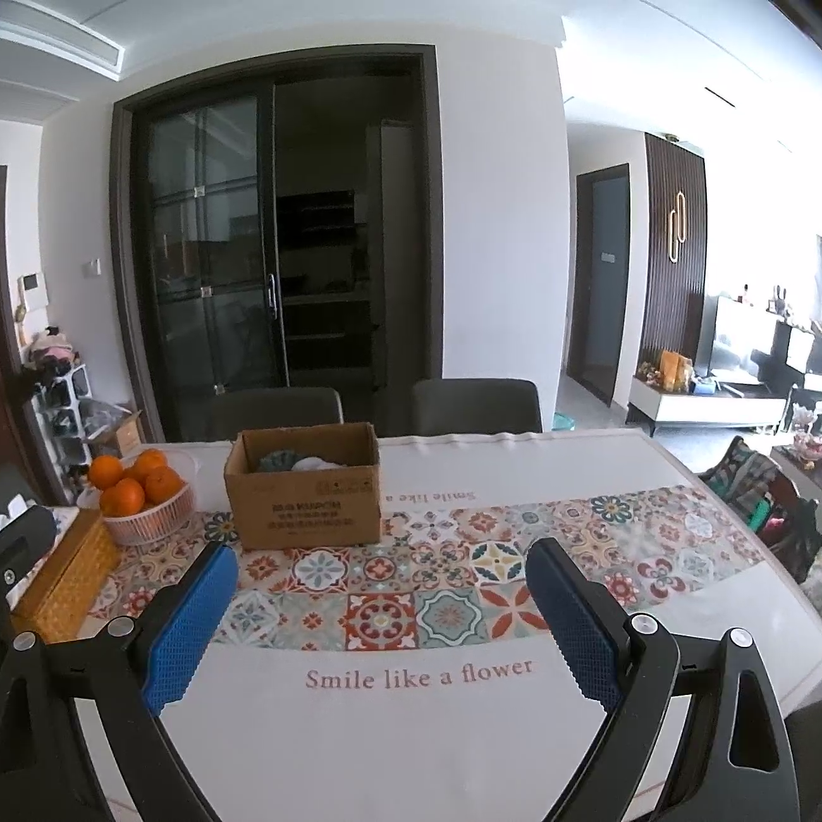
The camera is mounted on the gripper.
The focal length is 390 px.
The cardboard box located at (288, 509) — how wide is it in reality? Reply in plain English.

23cm

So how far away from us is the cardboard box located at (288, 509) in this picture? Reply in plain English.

It's roughly 57cm from the lens.

